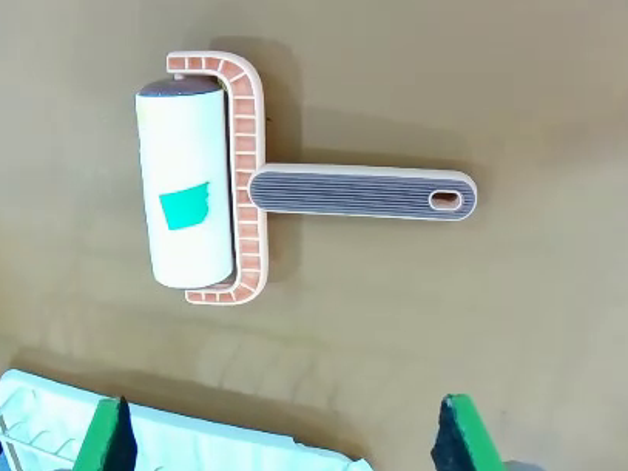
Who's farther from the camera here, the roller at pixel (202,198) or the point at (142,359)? My answer is the point at (142,359).
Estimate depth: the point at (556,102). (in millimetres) 240 millimetres from the camera.
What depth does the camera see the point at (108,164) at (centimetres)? 32.1 centimetres from the camera.
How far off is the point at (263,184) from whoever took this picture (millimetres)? I'd say 262 millimetres.
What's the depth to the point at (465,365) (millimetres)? Its depth is about 307 millimetres.
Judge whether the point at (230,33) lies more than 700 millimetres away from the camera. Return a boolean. False
